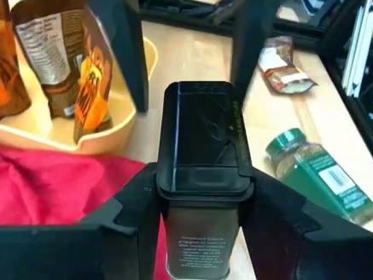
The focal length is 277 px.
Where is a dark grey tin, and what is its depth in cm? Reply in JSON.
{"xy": [202, 139], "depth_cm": 9.7}
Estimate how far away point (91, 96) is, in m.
0.239
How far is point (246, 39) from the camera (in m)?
0.119
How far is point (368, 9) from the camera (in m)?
0.418
